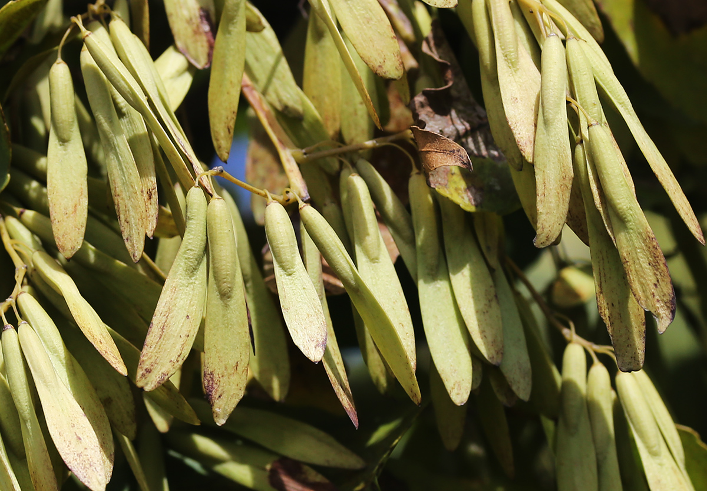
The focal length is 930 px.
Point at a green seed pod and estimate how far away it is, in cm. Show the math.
Position in the image: (438, 296)
Edges: (415, 172), (459, 404)
Span in the image = √((459 - 415)² + (404 - 172)²) = 236 px
Actual span ≈ 3.9 cm
Depth = focal length · actual span / span in the image = 930 · 3.9 / 236 = 15.4 cm
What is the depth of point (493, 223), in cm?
16.3
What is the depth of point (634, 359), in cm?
14.0
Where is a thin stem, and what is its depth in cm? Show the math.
Position in the image: (351, 148)
Edges: (294, 159), (410, 135)
Span in the image = √((410 - 294)² + (159 - 135)²) = 118 px
Actual span ≈ 2.0 cm
Depth = focal length · actual span / span in the image = 930 · 2.0 / 118 = 15.8 cm
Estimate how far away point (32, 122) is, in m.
0.17
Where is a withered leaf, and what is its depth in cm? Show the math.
Position in the image: (465, 132)
Edges: (432, 22), (489, 210)
Span in the image = √((489 - 432)² + (210 - 22)²) = 196 px
Actual span ≈ 3.4 cm
Depth = focal length · actual span / span in the image = 930 · 3.4 / 196 = 16.1 cm
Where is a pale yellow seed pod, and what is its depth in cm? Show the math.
Position in the image: (610, 279)
Edges: (576, 145), (636, 368)
Span in the image = √((636 - 576)² + (368 - 145)²) = 231 px
Actual span ≈ 3.5 cm
Depth = focal length · actual span / span in the image = 930 · 3.5 / 231 = 14.1 cm
